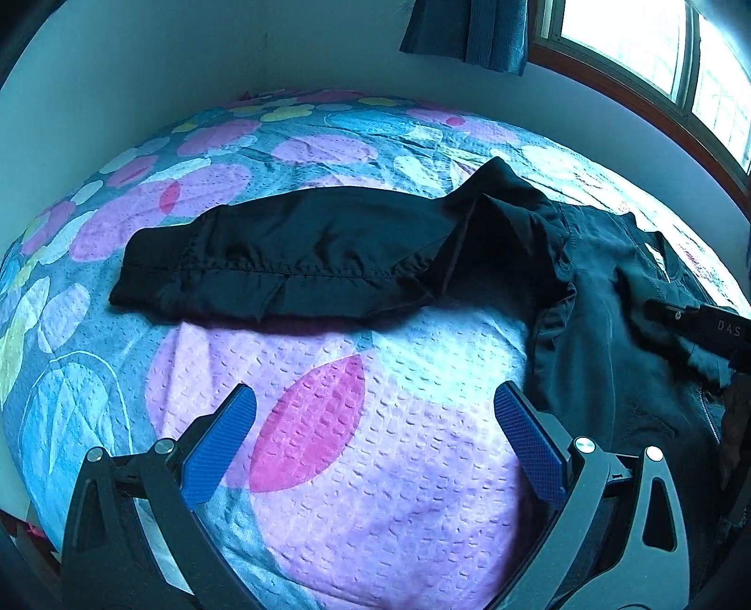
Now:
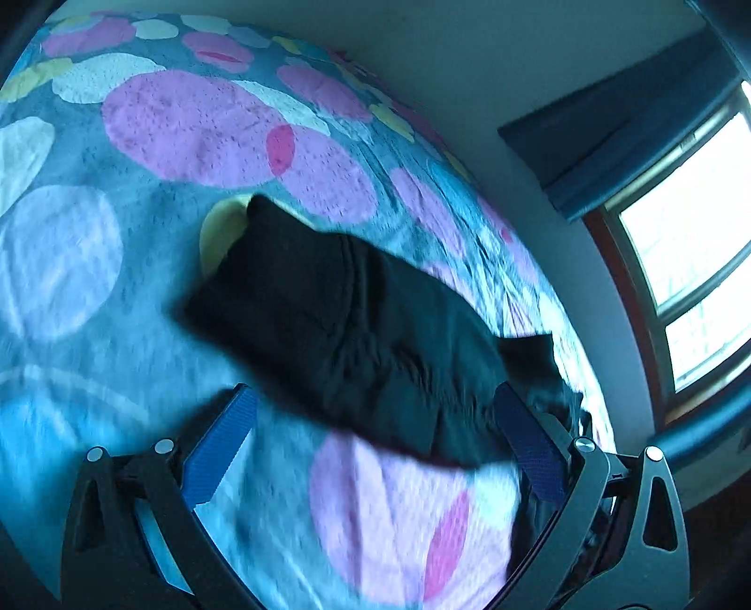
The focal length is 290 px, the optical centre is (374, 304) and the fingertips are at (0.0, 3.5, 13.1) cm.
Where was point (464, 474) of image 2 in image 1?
[349, 335]
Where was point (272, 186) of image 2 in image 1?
[165, 221]
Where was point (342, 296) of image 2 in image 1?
[183, 246]
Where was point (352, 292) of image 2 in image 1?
[191, 240]
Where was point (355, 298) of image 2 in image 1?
[192, 242]
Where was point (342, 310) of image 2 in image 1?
[181, 254]
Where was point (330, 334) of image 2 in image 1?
[173, 270]
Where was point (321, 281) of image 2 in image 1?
[171, 247]
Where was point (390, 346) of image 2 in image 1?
[221, 255]
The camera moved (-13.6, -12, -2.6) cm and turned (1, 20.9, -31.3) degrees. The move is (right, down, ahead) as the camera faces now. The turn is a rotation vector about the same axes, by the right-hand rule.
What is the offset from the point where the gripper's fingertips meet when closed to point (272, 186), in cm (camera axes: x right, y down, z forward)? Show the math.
Match in image 1: (165, 221)
Lens distortion: too large to triangulate
Depth by eye: about 17.9 cm
Right of the camera: about -7.0 cm
Down from the camera: about -8.2 cm
Offset = (right, down, depth) - fingertips = (-7.0, -8.2, 17.9) - (0.0, 3.5, 13.1) = (-7.0, -11.7, 4.8) cm
Would the fingertips close on that exact spot? no
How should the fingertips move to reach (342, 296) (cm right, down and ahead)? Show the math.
Match in image 1: (183, 246)
Lens distortion: too large to triangulate
Depth by eye: about 15.2 cm
Right of the camera = (x - centre x) * depth / focal length = (342 - 374) * 15.2 / 290 = -1.7 cm
Down from the camera = (y - centre y) * depth / focal length = (296 - 304) * 15.2 / 290 = -0.4 cm
Offset = (right, down, depth) - fingertips = (-1.7, -0.4, 15.2) - (0.0, 3.5, 13.1) = (-1.7, -3.9, 2.1) cm
Would the fingertips close on that exact spot? no
